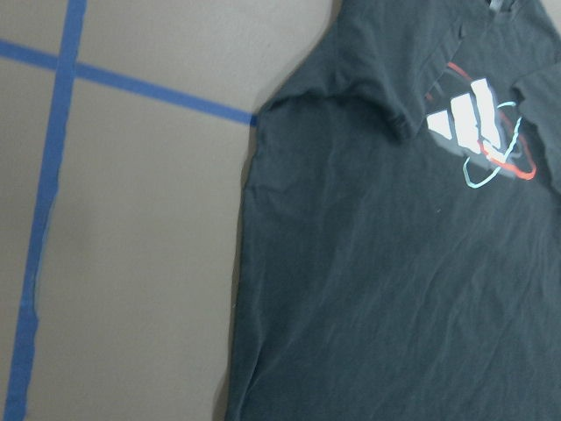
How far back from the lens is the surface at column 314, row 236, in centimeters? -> 31.7 cm
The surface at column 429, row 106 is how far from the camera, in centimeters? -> 41.7 cm
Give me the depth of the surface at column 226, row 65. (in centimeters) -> 29.4 cm
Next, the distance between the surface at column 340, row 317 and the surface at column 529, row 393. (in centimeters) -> 29.5 cm
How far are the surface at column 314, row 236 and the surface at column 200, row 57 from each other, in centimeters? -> 15.4 cm
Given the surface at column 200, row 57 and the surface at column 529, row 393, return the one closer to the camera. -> The surface at column 200, row 57
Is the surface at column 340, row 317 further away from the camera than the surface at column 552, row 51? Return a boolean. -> False
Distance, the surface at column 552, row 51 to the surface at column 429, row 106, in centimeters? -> 33.0 cm
